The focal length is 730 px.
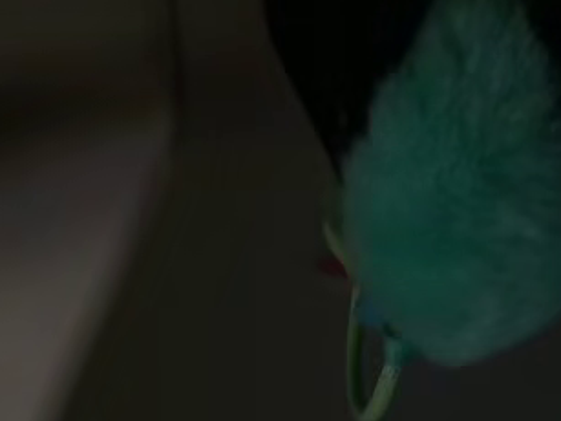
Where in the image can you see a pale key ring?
(368, 368)

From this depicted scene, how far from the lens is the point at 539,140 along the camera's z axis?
0.233 ft

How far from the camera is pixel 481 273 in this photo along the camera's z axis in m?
0.08

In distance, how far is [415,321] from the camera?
0.271 ft

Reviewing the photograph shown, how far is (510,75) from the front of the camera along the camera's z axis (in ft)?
0.23

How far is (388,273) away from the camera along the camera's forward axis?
8.3 centimetres

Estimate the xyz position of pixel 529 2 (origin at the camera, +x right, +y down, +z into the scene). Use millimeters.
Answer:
(24, -20, 69)

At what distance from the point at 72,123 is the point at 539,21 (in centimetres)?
83.6

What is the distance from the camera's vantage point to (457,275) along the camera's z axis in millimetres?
77

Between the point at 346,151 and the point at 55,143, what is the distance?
79.1cm

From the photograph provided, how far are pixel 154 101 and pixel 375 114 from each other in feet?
2.55

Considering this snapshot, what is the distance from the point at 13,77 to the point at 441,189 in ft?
2.80

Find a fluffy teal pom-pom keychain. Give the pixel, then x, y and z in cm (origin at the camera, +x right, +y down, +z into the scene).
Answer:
(472, 231), at (2.0, 0.2, 7.5)

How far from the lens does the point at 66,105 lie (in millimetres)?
856

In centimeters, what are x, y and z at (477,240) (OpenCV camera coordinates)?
(2.1, 0.3, 7.5)

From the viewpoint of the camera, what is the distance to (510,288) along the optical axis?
75 millimetres
